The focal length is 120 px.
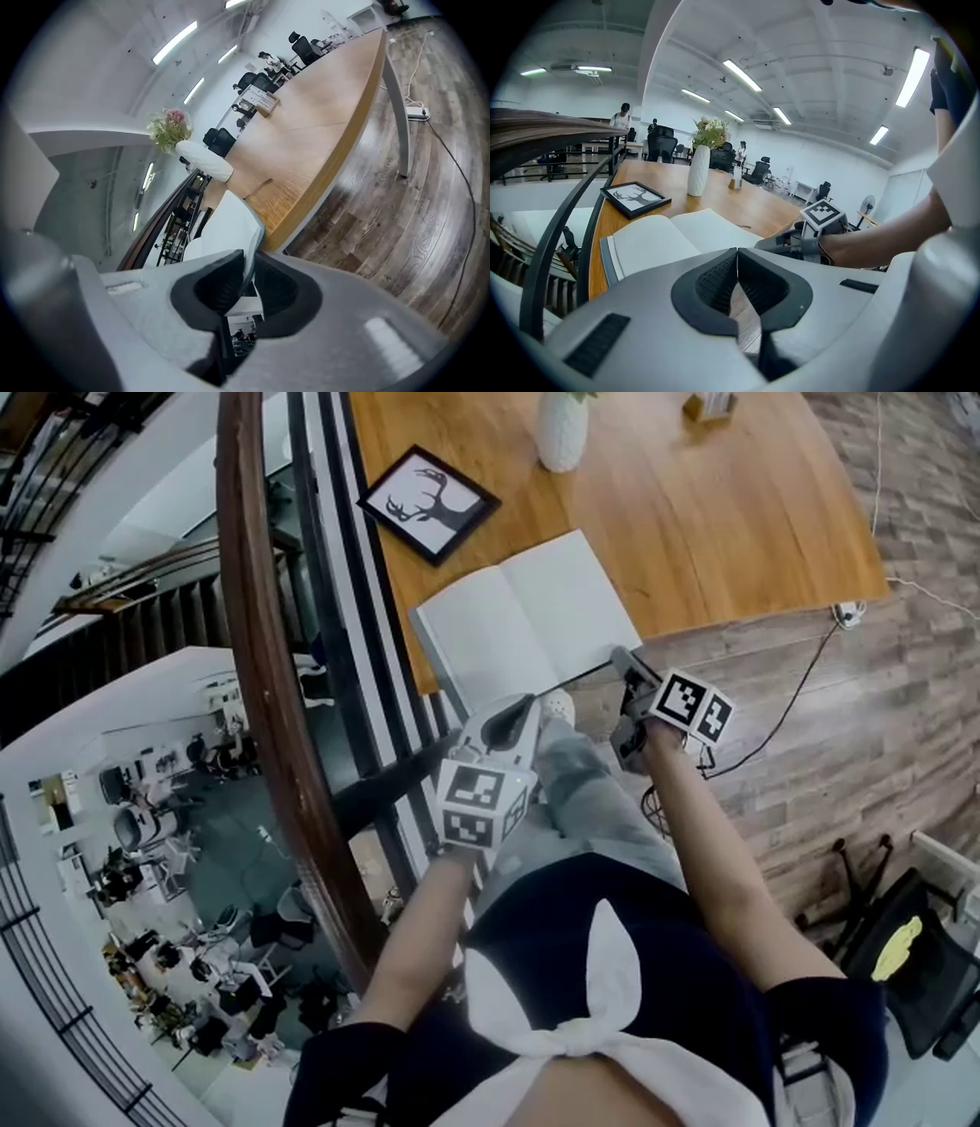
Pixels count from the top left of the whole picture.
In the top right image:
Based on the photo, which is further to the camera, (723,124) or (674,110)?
(674,110)

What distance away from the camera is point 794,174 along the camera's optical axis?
16.361 feet

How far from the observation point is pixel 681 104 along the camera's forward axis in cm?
403.3

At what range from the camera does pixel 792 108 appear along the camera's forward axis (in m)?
3.767

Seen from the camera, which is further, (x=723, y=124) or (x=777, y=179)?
(x=777, y=179)

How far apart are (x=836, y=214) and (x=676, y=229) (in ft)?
1.090

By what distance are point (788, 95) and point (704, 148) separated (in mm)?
4623

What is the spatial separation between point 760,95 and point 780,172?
11.289 ft

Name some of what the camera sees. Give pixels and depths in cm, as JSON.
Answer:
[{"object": "notebook", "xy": [662, 239], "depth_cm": 20.6}]

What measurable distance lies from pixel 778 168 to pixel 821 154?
211.4 centimetres

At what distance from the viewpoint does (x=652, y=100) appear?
3.228m

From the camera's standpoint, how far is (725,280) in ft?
0.276

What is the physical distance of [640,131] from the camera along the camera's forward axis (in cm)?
346.8

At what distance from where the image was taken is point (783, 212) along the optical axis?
1.982 ft

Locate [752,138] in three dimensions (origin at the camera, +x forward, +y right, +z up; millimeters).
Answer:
(6007, 892, 3058)

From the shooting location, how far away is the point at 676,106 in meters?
3.946

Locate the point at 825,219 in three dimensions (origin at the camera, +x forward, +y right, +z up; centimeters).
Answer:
(17.5, 16.1, -4.7)

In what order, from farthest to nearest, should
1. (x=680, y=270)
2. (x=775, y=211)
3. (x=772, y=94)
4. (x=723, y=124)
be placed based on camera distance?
(x=772, y=94) > (x=775, y=211) > (x=723, y=124) > (x=680, y=270)
